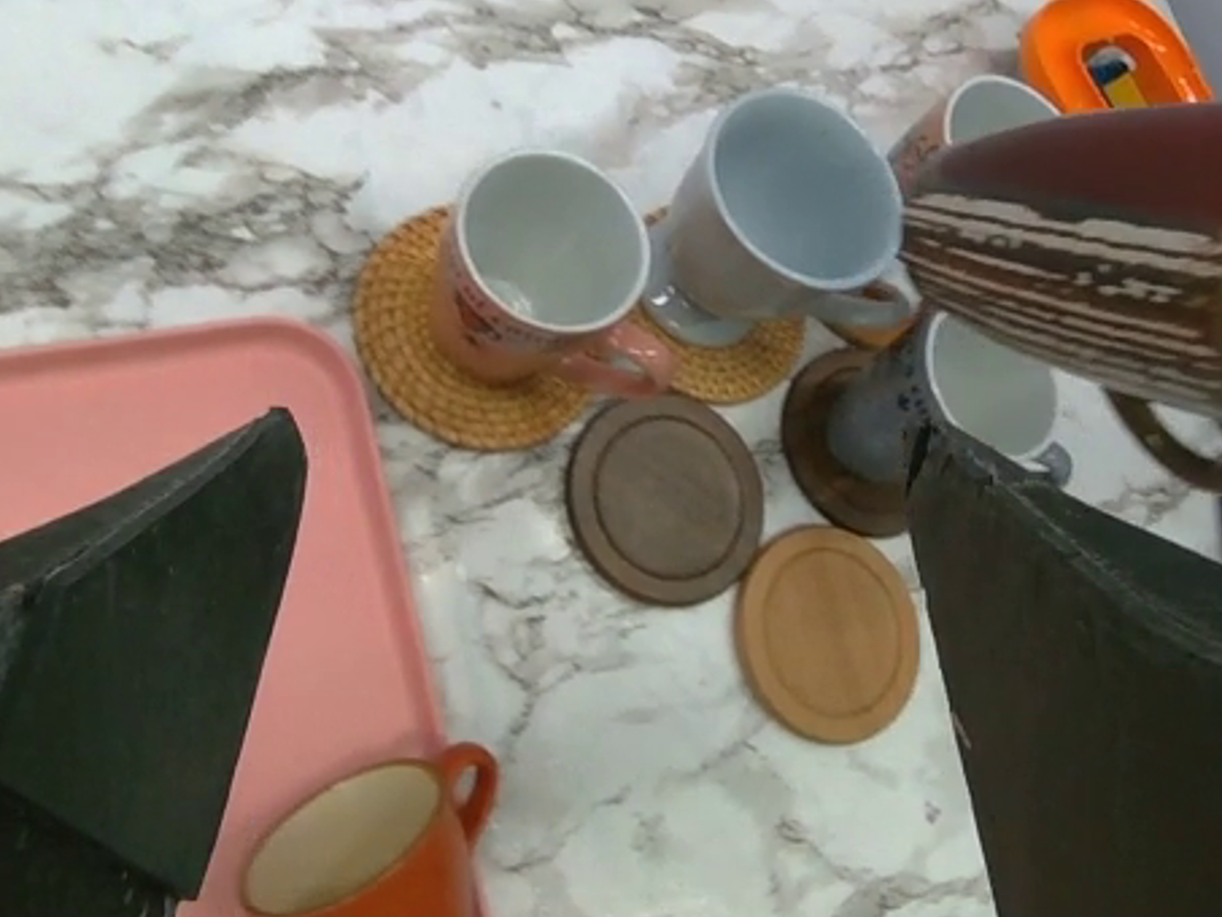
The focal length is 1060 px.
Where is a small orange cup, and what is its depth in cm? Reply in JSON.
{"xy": [365, 867], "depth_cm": 29.9}
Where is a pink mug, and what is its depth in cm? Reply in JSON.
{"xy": [546, 246], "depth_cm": 39.1}
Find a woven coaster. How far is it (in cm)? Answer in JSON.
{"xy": [481, 416], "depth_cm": 41.8}
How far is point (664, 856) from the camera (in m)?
0.39
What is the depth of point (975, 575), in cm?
12.1
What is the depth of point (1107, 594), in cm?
8.7
